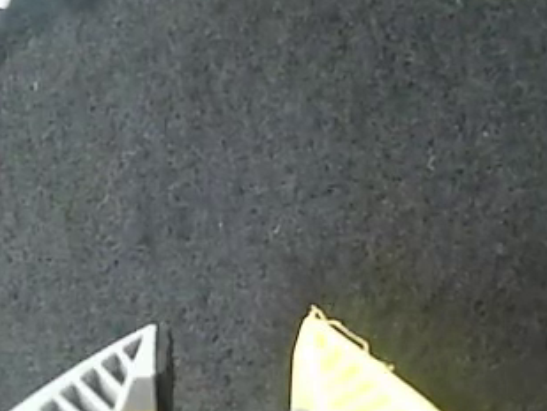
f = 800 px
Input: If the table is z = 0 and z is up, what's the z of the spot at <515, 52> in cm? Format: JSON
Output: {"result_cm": 0.0}
